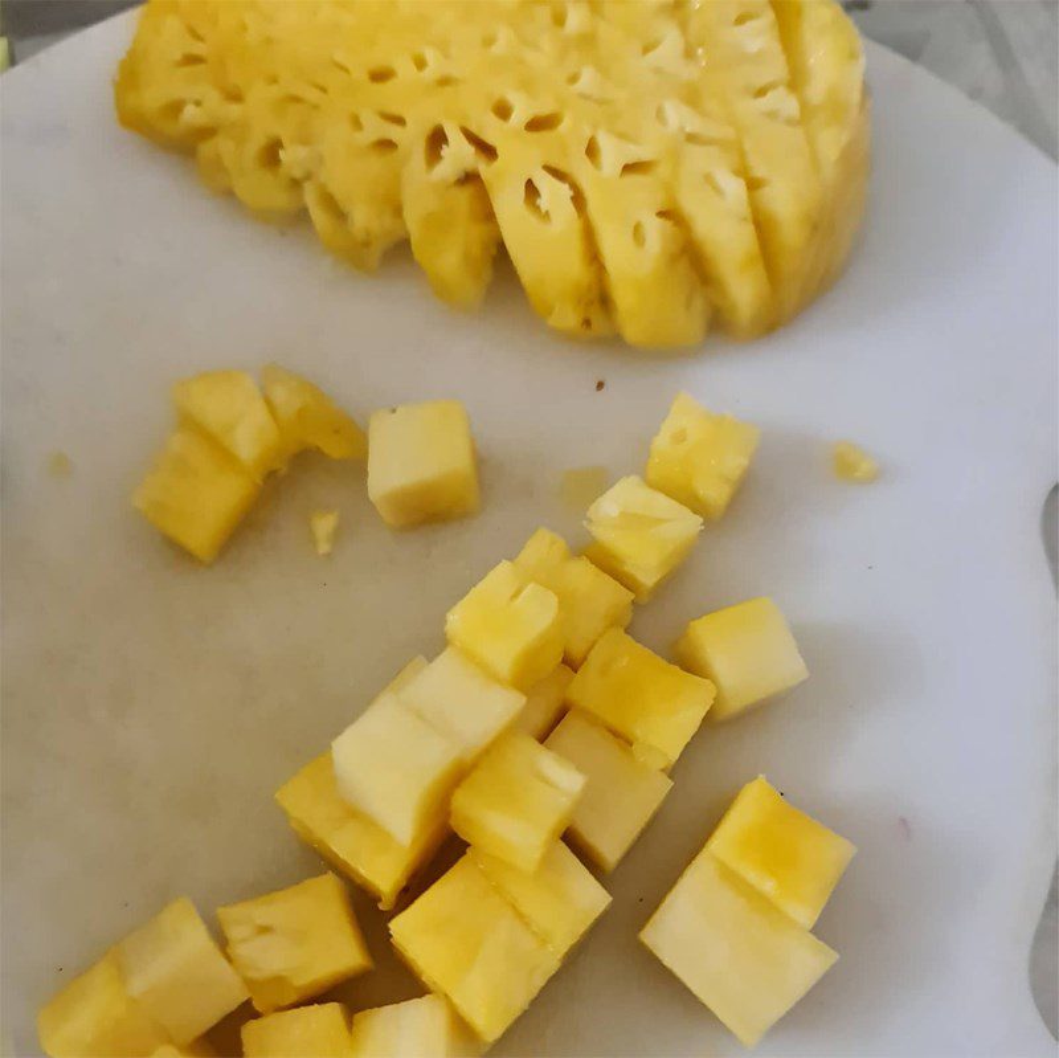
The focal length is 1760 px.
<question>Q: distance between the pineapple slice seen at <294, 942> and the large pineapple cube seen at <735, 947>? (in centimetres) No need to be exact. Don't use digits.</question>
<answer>seven centimetres</answer>
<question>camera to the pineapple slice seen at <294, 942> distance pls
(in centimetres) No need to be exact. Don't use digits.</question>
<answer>twenty-nine centimetres</answer>
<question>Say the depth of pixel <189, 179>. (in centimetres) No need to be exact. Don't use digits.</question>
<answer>thirty-six centimetres</answer>
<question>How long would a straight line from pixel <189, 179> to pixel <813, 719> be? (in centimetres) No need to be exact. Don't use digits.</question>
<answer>seventeen centimetres</answer>
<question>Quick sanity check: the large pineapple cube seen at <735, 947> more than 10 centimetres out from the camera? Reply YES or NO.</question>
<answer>YES</answer>
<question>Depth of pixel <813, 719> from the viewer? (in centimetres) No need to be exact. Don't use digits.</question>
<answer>thirty-one centimetres</answer>
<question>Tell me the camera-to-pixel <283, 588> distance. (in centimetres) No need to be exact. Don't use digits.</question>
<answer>thirty-two centimetres</answer>
